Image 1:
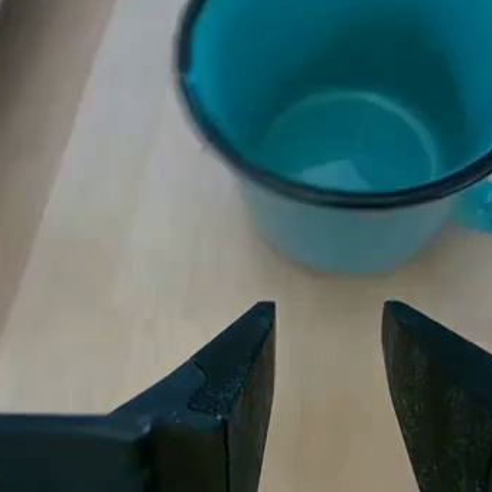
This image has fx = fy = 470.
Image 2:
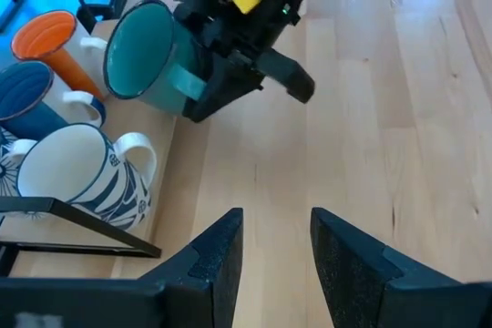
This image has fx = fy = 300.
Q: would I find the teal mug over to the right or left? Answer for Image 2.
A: Left.
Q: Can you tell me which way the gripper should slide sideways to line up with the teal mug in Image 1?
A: Right.
